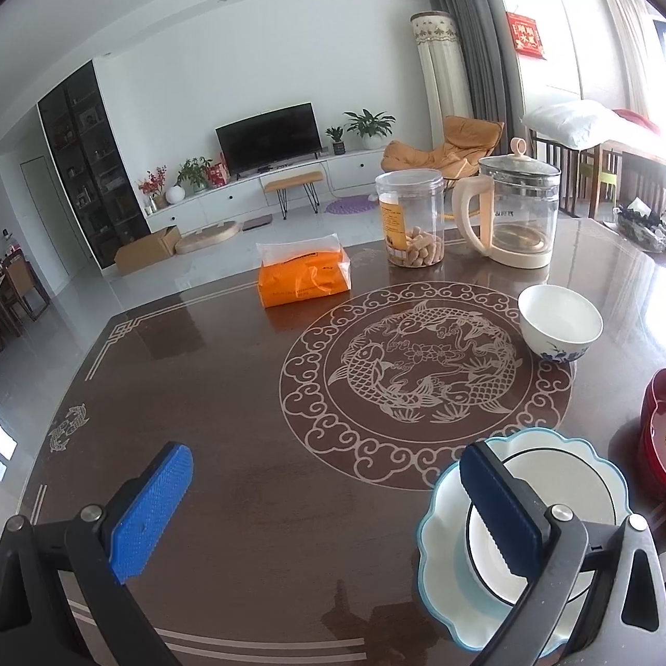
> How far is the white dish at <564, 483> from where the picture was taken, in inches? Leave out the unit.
6.5
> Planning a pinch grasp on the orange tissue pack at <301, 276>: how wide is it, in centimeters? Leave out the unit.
9.3
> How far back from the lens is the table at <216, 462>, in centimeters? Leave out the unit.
31.3
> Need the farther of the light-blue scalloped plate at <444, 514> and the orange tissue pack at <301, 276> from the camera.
orange tissue pack
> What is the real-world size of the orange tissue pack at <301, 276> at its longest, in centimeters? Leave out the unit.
14.6
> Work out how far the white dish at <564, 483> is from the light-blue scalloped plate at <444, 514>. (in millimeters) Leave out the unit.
94
